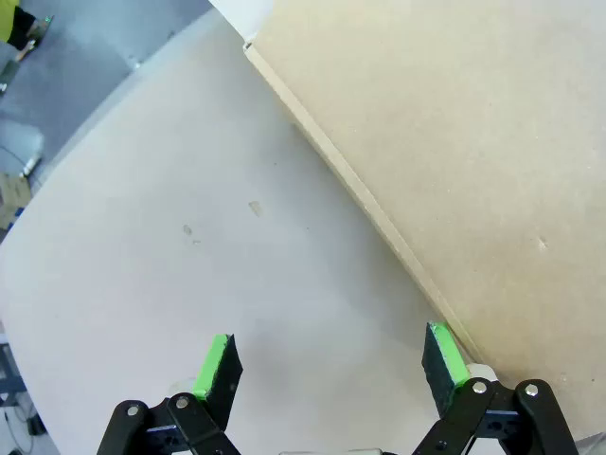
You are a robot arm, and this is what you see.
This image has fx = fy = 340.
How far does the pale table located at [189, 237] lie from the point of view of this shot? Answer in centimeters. 26.4
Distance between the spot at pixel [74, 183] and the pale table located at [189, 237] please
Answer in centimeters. 16.3
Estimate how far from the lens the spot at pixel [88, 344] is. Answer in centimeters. 27.4
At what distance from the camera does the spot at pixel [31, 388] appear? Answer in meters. 0.288
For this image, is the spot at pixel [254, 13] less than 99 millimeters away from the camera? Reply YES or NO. NO.
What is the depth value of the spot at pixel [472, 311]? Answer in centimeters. 12.0
